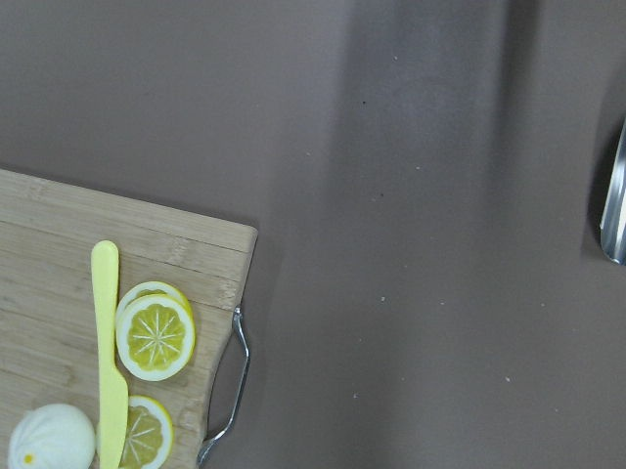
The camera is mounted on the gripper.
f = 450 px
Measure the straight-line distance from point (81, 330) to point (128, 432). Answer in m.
The vector from point (81, 330) to point (128, 432) has a length of 0.085 m.
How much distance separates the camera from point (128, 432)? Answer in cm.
Measured from the camera, point (128, 432) is 32.7 cm away.
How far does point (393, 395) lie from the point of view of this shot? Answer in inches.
Point (393, 395) sits 13.0 in from the camera.
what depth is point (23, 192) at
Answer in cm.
The distance from the camera to point (23, 192) is 36.9 cm.
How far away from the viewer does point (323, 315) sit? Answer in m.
The camera is separated from point (323, 315) by 0.343 m.
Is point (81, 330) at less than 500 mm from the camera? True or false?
true
